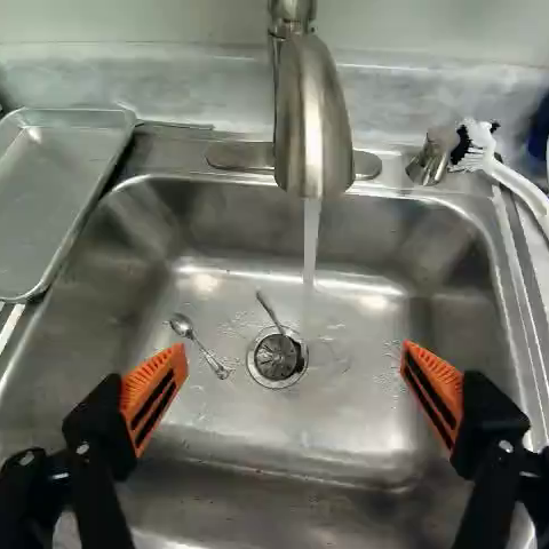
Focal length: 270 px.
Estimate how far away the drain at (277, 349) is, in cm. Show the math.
True size ≈ 10.7 cm
Edge pixels: (277, 328), (277, 388)
Apparent size = 388 - 328 = 60 px
Depth = focal length × true size / apparent size = 270 × 10.7 / 60 = 48.1 cm
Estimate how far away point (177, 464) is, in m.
0.420
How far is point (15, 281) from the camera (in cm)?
32.2
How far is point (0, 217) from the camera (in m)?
0.369
